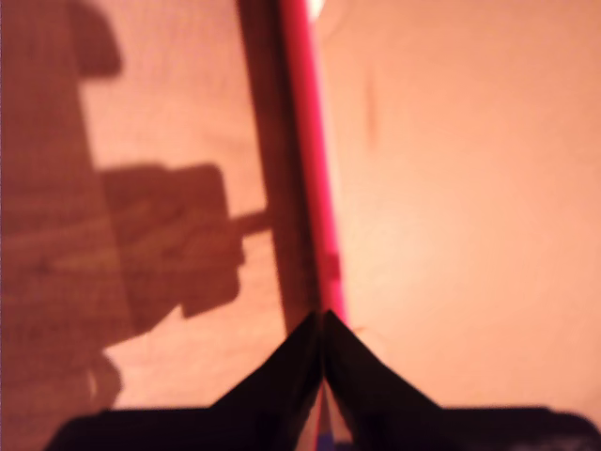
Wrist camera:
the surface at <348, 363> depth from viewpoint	97 mm
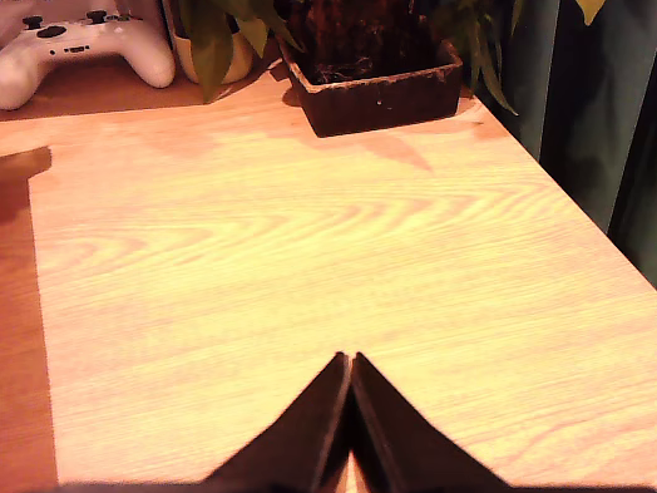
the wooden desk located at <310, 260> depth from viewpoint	327 mm
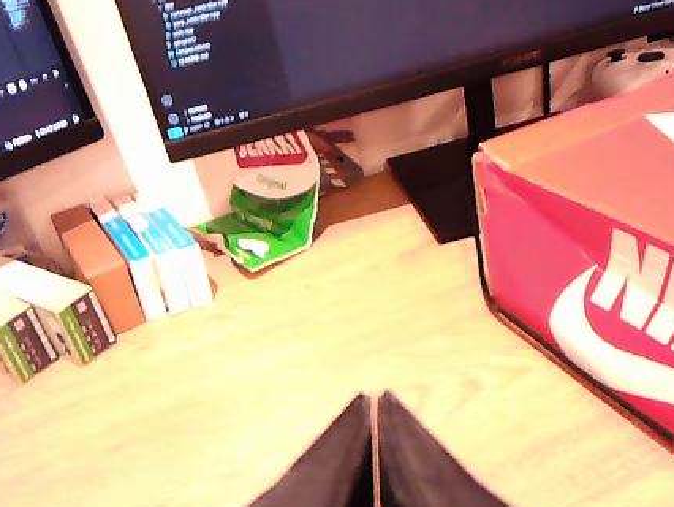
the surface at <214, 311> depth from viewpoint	549 mm
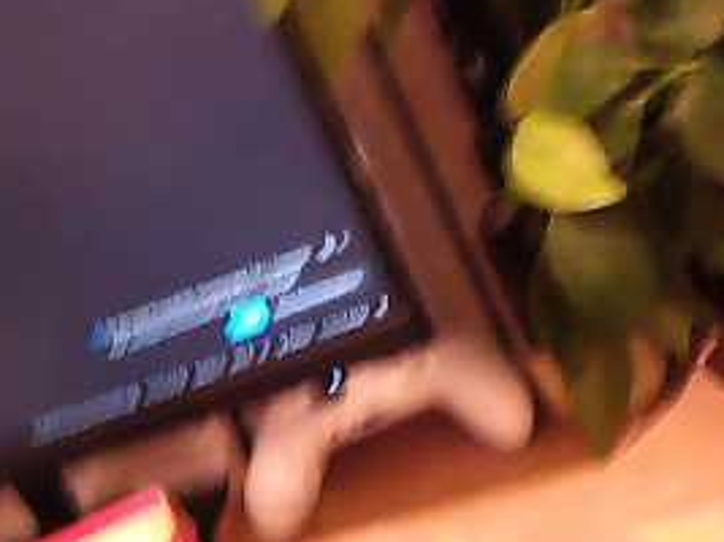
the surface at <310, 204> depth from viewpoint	482 mm
